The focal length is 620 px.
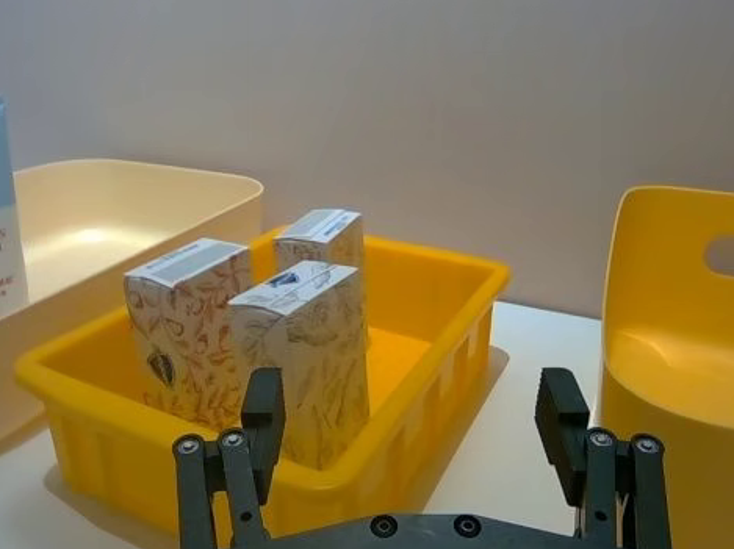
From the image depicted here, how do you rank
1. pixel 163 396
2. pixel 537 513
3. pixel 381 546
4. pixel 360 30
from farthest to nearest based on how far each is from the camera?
pixel 360 30
pixel 163 396
pixel 537 513
pixel 381 546

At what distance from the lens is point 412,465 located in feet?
1.029

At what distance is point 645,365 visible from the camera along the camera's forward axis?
430mm

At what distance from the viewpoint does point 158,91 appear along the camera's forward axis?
587mm

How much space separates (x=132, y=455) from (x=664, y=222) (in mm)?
367

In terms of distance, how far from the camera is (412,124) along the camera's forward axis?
498 mm

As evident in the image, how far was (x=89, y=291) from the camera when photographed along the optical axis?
0.363m

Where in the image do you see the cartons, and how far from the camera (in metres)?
(296, 337), 0.273 metres

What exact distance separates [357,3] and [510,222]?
21.2cm

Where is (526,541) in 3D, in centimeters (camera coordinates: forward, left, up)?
(11.4, -3.0, -5.0)

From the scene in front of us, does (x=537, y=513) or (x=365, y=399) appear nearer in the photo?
(x=537, y=513)

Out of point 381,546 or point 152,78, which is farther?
point 152,78

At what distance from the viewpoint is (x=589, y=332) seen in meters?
0.474

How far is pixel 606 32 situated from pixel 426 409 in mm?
292

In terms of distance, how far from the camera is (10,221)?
383 mm

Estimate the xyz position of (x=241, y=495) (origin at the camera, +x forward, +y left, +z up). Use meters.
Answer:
(0.141, 0.028, -0.050)

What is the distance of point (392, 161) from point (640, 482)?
1.333ft

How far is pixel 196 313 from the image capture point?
312 millimetres
